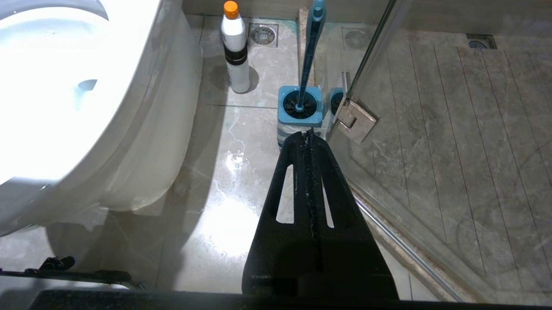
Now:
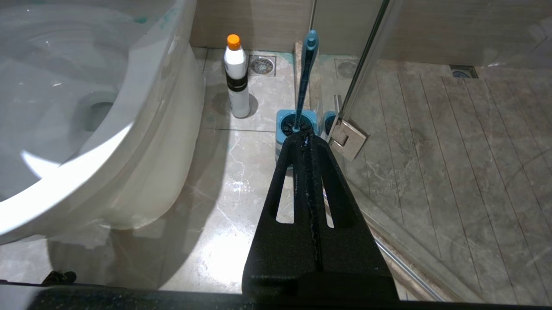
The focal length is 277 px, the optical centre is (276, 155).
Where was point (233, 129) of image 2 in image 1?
[232, 105]
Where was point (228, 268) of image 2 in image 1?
[229, 250]
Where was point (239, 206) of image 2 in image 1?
[240, 187]
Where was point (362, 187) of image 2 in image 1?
[368, 168]
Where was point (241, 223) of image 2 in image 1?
[241, 204]
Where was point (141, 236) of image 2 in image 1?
[141, 214]
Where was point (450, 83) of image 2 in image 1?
[465, 54]
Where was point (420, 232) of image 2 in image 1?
[425, 213]
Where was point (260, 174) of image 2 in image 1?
[261, 153]
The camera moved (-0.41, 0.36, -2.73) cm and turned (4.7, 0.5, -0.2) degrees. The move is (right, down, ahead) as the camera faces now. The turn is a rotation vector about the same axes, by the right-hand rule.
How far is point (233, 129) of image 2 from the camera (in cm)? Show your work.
Same point in image 1: (232, 105)
Lens distortion: small
Corrected for the turn = (232, 105) rotated by (-4.7, -0.5, 0.2) degrees = (230, 128)
Parallax in x = 230 − 233 = -3 px, too small to triangulate
Depth by eye ≈ 87.1 cm
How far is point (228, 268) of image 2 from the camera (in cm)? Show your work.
Same point in image 1: (229, 250)
Lens distortion: small
Corrected for the turn = (229, 250) rotated by (-4.7, -0.5, 0.2) degrees = (225, 276)
Parallax in y = 276 − 268 = 8 px, too small to triangulate
Depth by eye ≈ 67.2 cm
